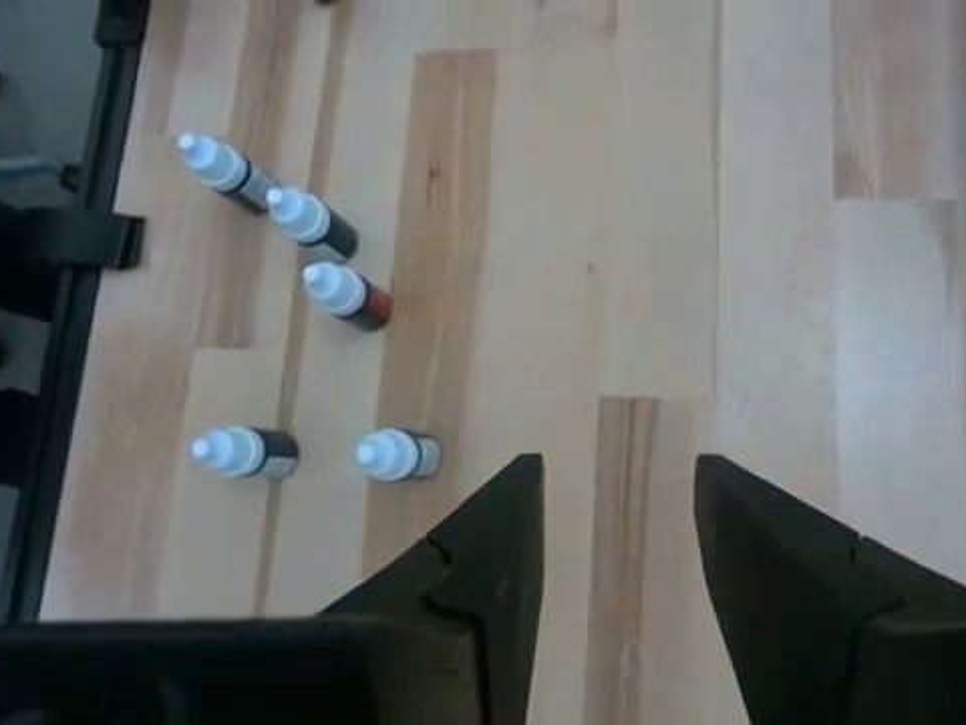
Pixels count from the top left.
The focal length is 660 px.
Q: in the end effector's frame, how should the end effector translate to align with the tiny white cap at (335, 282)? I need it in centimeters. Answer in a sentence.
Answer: Relative to where the gripper currently aims, the tiny white cap at (335, 282) lies 9.0 cm left and 0.1 cm up.
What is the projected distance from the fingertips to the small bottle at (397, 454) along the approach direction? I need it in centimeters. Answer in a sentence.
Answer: The remaining forward travel before the fingers are even with the small bottle at (397, 454) is 10.1 cm.
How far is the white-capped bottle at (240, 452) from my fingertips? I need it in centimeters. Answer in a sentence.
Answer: The gap from the gripper tips to the white-capped bottle at (240, 452) is around 17.6 cm.
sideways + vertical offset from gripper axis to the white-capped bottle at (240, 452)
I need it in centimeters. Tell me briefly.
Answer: Shift 12.4 cm left and 5.5 cm down.
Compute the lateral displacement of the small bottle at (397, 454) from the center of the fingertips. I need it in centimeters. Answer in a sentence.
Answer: For the fingers to line up with the small bottle at (397, 454), the hand should shift 6.5 cm left.
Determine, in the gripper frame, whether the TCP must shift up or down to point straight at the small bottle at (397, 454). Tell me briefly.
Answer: It's down.
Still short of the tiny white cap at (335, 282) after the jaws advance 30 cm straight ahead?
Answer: nope
